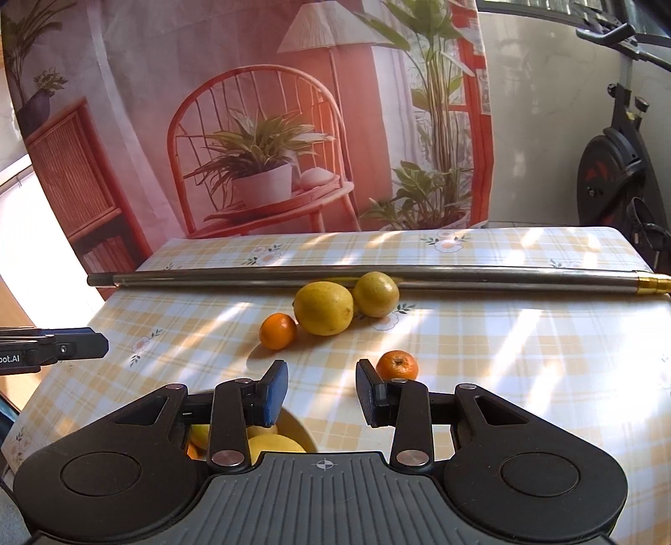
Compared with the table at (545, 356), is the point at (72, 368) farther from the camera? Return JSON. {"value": true}
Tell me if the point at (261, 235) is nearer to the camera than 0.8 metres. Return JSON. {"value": true}
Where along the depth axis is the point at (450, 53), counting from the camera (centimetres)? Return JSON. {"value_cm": 61.2}
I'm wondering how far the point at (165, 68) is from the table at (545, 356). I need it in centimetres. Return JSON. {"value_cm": 79.4}
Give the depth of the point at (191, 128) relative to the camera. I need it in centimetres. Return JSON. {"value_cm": 57.1}
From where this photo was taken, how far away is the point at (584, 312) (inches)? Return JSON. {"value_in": 10.1}
